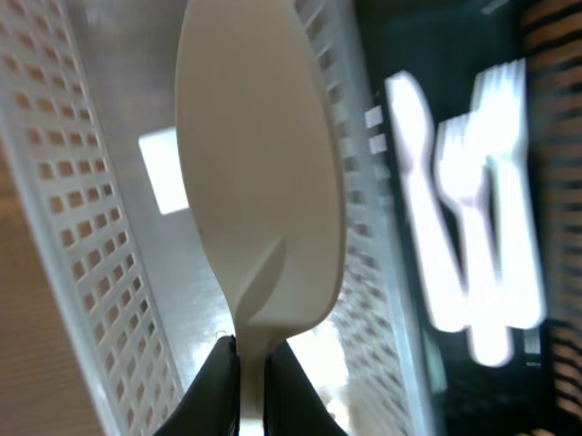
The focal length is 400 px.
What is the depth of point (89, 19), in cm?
20.9
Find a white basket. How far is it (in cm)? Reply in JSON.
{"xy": [90, 297], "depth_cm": 15.9}
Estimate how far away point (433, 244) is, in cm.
23.1
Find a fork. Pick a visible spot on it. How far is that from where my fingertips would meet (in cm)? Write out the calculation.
Where the fingertips would meet: pixel (243, 358), depth: about 9.5 cm
Fork: pixel (461, 182), depth: about 22.6 cm
Forward = object depth - fingertip depth = 22.6 - 9.5 = 13.1 cm
Right of the fingertips: about 12.4 cm
Down from the fingertips: about -5.5 cm
Total distance = sqrt(forward^2 + right^2 + down^2) = sqrt(13.1^2 + 12.4^2 + (-5.5)^2) = 18.9 cm
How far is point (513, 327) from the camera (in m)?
0.243
